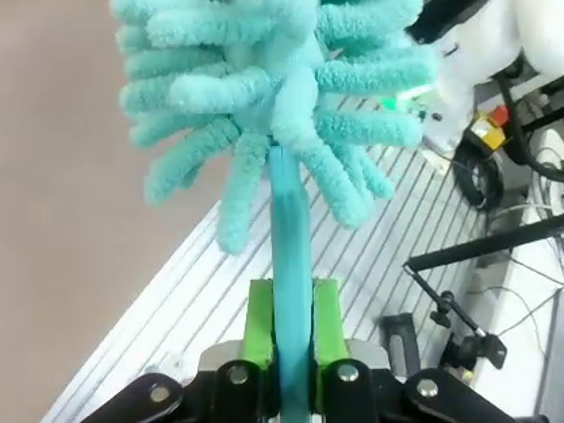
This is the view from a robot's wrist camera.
The estimated depth of the surface at (102, 62) from the camera is forty-eight centimetres.
The distance between the lens and the surface at (321, 388) is eleven centimetres.
Between the surface at (522, 334) and the surface at (0, 120), the lens is nearest to the surface at (0, 120).
Along the camera's viewing axis, the surface at (445, 175) is ninety-seven centimetres out.
In this photo, of the surface at (77, 322) and the surface at (419, 345), the more distant one is the surface at (419, 345).
